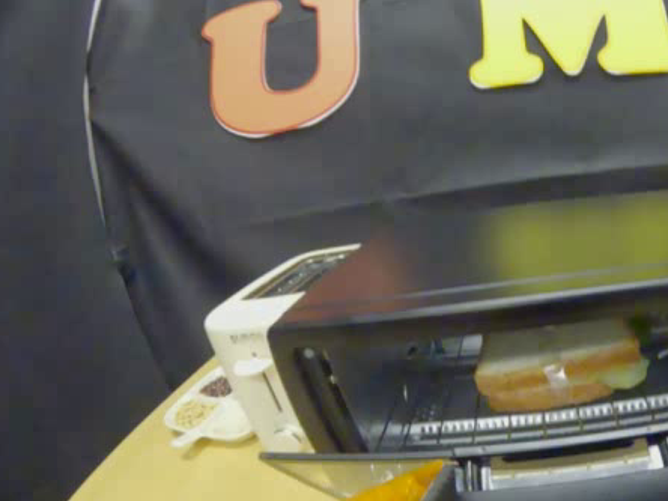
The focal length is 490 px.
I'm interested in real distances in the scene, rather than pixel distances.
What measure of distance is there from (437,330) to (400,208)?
55.4 cm

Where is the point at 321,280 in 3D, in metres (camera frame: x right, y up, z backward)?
(-0.008, -0.020, -0.293)

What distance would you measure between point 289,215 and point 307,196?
4.6 centimetres

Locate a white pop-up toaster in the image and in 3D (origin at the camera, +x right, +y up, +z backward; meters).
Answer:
(250,336), at (-0.066, -0.068, -0.363)

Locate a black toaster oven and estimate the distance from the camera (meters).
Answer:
(578,261), 0.214 meters

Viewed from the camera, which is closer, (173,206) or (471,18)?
(471,18)

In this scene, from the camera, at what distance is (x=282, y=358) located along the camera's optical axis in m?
0.24

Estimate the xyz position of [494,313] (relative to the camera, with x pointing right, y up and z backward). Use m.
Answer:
(0.064, -0.029, -0.188)

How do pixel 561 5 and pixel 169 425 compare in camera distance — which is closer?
pixel 169 425

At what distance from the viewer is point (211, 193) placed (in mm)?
836

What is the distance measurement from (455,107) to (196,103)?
468 millimetres

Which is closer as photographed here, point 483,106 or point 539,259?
point 539,259

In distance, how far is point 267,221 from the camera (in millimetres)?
810

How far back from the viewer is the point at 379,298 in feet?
0.75

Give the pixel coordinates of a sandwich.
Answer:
[558,363]

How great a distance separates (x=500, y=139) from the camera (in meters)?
0.69

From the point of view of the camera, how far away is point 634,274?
176 mm

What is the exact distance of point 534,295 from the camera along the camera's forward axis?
0.605ft

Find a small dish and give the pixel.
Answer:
(199, 414)

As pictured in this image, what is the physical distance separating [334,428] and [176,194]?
2.324 ft

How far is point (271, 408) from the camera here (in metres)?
0.37
